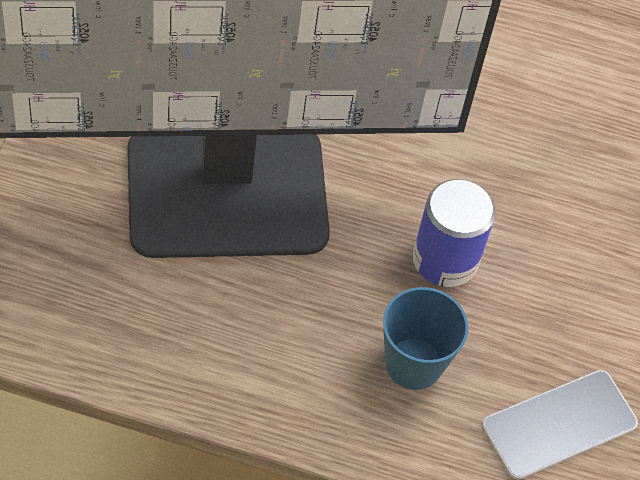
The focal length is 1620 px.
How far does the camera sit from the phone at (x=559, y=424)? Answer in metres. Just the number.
1.69
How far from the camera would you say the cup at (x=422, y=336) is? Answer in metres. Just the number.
1.73
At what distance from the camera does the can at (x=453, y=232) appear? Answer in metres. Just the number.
1.69
